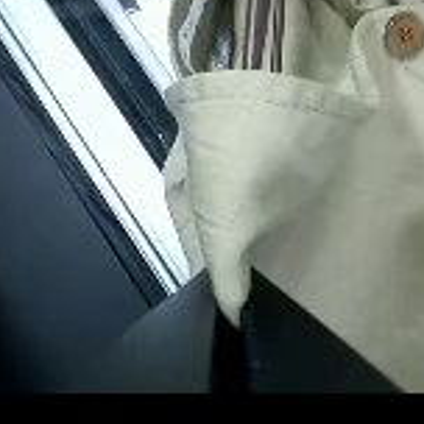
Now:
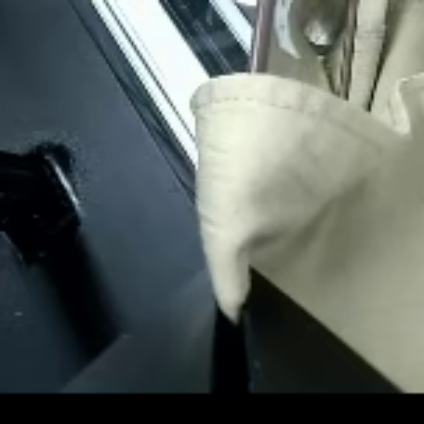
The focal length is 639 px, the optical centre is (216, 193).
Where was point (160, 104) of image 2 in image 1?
[31, 81]
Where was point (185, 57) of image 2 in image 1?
[55, 35]
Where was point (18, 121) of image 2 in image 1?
out of view
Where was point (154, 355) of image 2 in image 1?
on the gripper
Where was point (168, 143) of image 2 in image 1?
[41, 119]
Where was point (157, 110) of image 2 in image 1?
[29, 86]
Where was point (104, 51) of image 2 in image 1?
out of view
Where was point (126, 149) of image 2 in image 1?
out of view
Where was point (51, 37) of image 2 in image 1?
out of view
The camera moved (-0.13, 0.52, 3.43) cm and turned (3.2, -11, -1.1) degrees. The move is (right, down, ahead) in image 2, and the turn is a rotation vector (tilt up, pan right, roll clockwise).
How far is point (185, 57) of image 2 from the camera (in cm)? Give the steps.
Match in image 1: (55, 35)
Lens distortion: small
With the camera's turn undone = (55, 35) rotated by (-3.2, 11, 1.1) degrees = (185, 75)
Shift in y = 75 − 57 = 18 px
Pixels from centre = 75 − 193 = -118 px
Depth = (focal length × move down − pixels from centre × move ahead) / shift = (639 × 0.52 − (-118) × 3.43) / 18 = (332.28 − (-404.74)) / 18 = 737.02 / 18 = 40.9 cm
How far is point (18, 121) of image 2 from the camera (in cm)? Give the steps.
Match in image 1: out of view, so can't triangulate
Depth ≈ 44.7 cm
